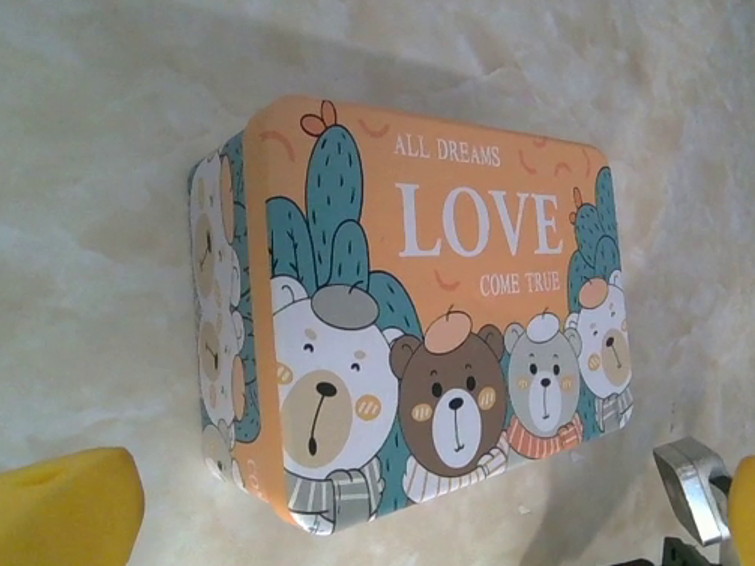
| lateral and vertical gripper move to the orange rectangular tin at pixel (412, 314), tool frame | left: 7 mm, down: 27 mm |
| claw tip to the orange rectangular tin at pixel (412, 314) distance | 102 mm |
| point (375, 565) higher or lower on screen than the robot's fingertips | lower |
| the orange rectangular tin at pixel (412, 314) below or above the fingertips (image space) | above |
